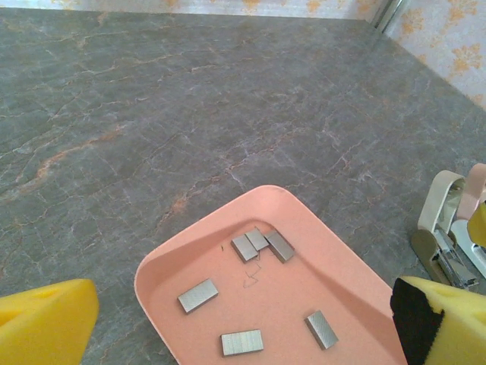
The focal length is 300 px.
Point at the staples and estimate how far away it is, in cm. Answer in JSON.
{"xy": [198, 295], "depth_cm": 20.3}
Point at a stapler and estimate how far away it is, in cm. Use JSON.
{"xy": [478, 185], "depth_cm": 27.7}
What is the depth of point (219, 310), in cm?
20.4
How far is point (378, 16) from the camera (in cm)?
66.8
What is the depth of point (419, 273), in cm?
26.5
